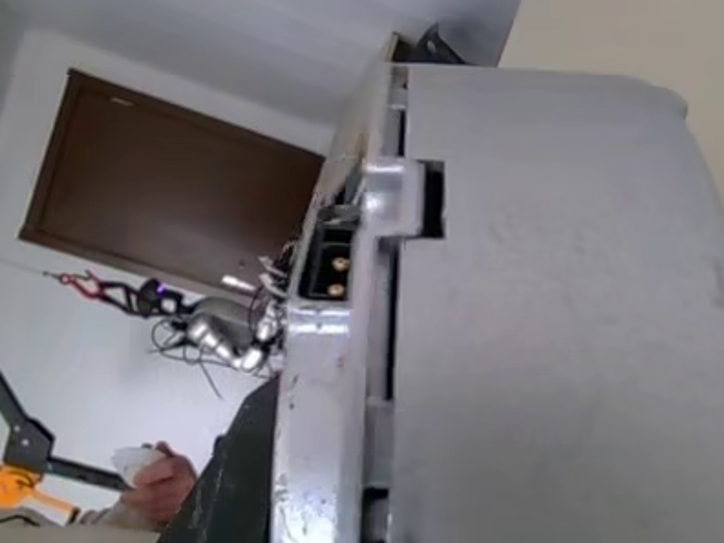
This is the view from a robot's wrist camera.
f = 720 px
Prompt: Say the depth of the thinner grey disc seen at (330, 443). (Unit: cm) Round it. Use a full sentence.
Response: Measured from the camera, the thinner grey disc seen at (330, 443) is 6 cm away.

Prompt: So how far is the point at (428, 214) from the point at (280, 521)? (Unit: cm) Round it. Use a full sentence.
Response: The distance separating the point at (428, 214) and the point at (280, 521) is roughly 3 cm.

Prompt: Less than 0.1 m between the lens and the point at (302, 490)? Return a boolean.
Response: True

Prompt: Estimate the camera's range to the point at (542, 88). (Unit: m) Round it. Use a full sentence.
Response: In this image, the depth of the point at (542, 88) is roughly 0.08 m.

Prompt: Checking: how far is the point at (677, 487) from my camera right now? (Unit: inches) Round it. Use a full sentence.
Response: The depth of the point at (677, 487) is 2 in.

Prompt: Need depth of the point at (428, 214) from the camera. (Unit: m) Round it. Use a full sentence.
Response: The point at (428, 214) has a depth from the camera of 0.07 m.

